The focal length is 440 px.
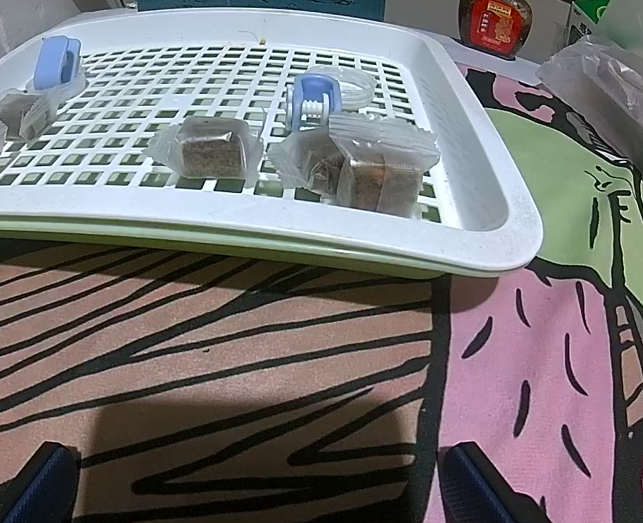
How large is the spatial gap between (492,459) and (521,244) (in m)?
0.067

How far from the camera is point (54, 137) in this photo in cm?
19.3

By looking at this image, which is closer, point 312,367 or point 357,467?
point 357,467

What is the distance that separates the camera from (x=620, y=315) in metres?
0.165

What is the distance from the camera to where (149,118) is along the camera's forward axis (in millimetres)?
208

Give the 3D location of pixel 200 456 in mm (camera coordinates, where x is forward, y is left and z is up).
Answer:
(106, 32, -53)

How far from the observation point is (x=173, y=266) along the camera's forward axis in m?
0.153

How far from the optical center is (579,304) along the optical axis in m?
0.164

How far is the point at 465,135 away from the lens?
19.0 centimetres

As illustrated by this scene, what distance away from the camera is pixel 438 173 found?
0.195m

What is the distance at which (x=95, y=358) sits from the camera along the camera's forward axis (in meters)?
0.122

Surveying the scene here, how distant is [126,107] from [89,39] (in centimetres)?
15.1

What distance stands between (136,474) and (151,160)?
133 mm

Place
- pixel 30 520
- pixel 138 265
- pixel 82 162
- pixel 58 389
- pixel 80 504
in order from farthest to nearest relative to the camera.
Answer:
pixel 82 162, pixel 138 265, pixel 58 389, pixel 80 504, pixel 30 520

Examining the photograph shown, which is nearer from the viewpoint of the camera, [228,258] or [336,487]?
[336,487]

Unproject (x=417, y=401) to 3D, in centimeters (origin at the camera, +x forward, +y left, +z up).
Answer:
(12.6, -3.0, -4.2)

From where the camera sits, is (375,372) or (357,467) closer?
(357,467)

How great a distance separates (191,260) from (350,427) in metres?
0.083

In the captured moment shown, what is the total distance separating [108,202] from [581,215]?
0.229 m

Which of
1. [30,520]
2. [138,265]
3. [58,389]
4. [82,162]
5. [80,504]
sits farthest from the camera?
[82,162]

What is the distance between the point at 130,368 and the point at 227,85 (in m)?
0.184

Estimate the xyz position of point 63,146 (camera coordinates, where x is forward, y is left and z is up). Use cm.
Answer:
(18.7, 12.7, 6.3)

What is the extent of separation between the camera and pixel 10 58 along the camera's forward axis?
237mm
